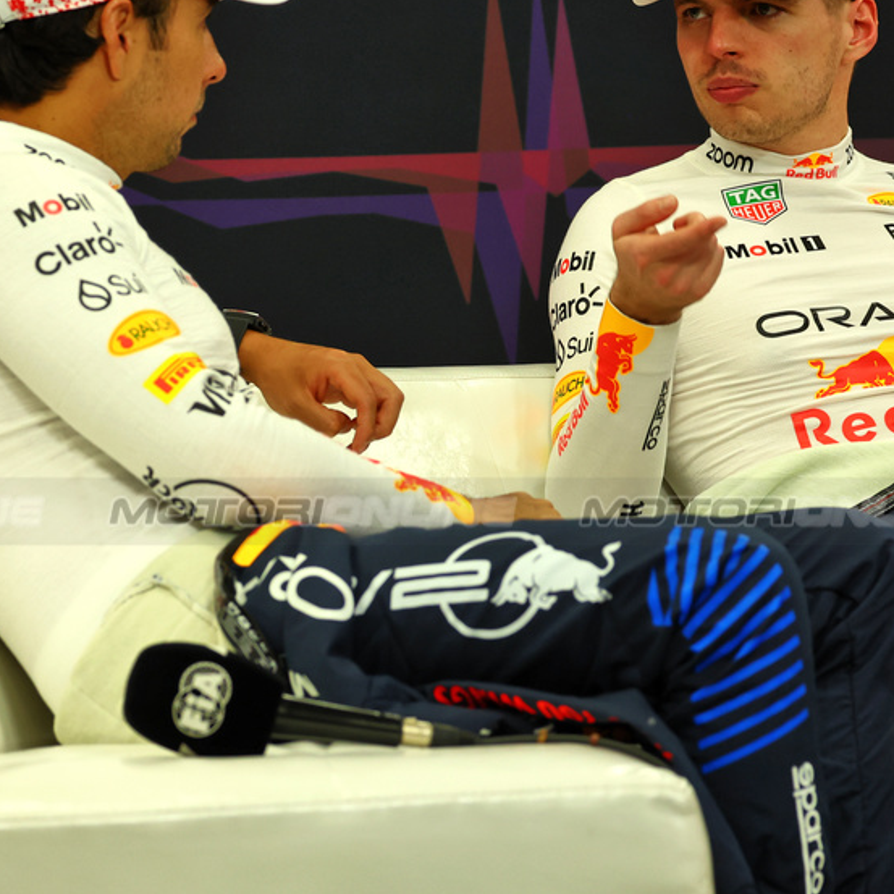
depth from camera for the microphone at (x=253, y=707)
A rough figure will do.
Measured from the camera, the microphone at (x=253, y=707) is 1.7 metres away.
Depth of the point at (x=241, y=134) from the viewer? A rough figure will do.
The point at (x=241, y=134) lies at roughly 2.7 metres from the camera.
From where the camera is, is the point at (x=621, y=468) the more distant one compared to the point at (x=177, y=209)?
nope
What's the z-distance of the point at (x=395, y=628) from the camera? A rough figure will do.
The distance from the camera to the point at (x=395, y=628) is 1.8 metres.
